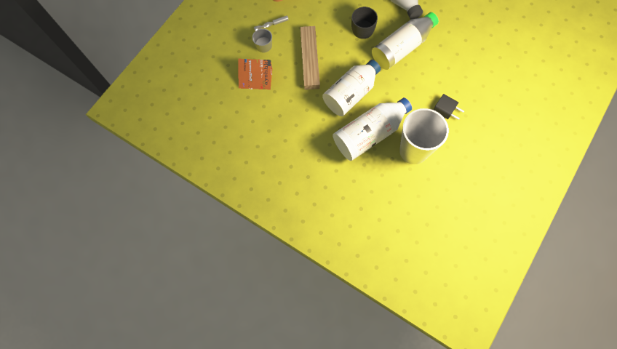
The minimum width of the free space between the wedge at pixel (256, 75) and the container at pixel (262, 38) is 36 millimeters.
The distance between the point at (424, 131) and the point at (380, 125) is 87 millimeters.
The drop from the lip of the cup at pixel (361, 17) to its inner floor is 39 millimeters.
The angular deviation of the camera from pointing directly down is 18°.
